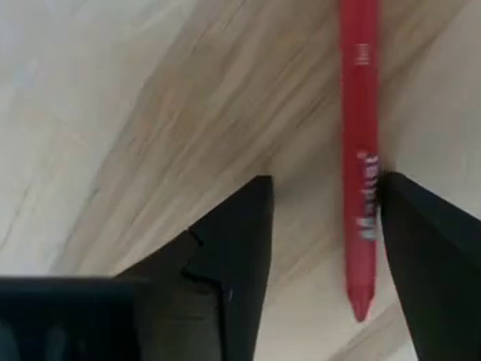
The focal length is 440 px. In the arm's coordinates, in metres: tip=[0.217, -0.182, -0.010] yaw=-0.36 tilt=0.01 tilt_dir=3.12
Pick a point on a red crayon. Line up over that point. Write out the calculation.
Red crayon: at (358, 142)
Spot straight below the gripper: (329, 190)
Offset right in the image ≈ 0.006 m
Offset up in the image ≈ 0.016 m
Image right, in the arm's axes = (cos(yaw), sin(yaw)) = (cos(-0.36), sin(-0.36)) = (0.936, -0.352)
Image up, in the arm's axes = (-sin(yaw), cos(yaw)) = (0.352, 0.936)
Move = offset right · image right + offset up · image up = 0.006 · (0.936, -0.352) + 0.016 · (0.352, 0.936) = (0.011, 0.013) m
Target = tip + move = (0.217, -0.182) + (0.011, 0.013) = (0.228, -0.169) m
Distance to move = √(0.011² + 0.013²) = 0.017 m
Lined up to begin with (within 0.02 m)? 0.017 < 0.02, so yes
